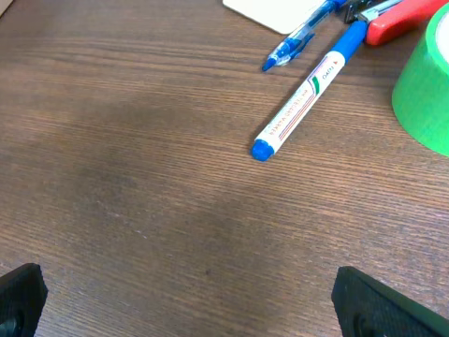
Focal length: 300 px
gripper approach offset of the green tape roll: 3.7 inches.
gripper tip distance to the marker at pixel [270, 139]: 4.9 inches.
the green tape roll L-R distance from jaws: Right 5.4 inches.
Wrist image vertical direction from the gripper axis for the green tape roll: Up.
